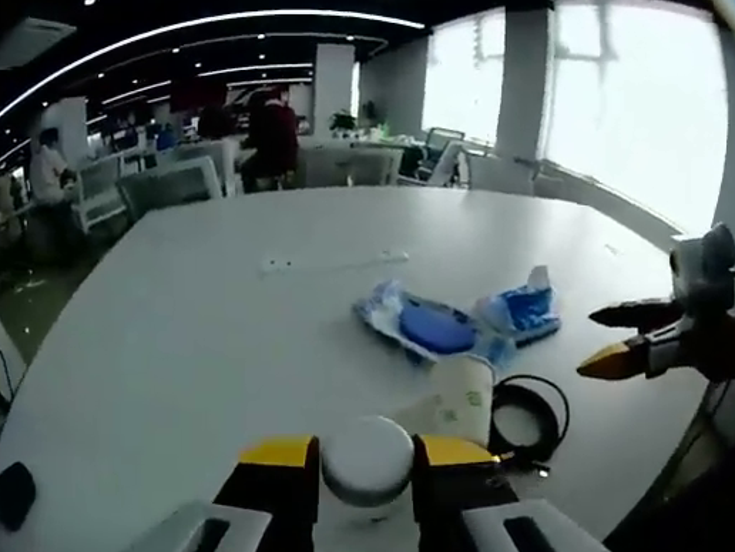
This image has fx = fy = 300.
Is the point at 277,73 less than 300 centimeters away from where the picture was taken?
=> No.
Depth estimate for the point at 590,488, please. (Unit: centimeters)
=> The camera is separated from the point at 590,488 by 18.7 centimeters.
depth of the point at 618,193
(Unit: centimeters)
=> From where the picture was taken, the point at 618,193 is about 165.5 centimeters away.
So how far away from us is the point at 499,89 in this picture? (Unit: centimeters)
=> The camera sees the point at 499,89 at a depth of 271.4 centimeters.
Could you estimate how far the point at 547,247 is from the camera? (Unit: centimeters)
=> Looking through the camera, the point at 547,247 is about 64.0 centimeters away.
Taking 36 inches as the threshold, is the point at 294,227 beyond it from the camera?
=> No.
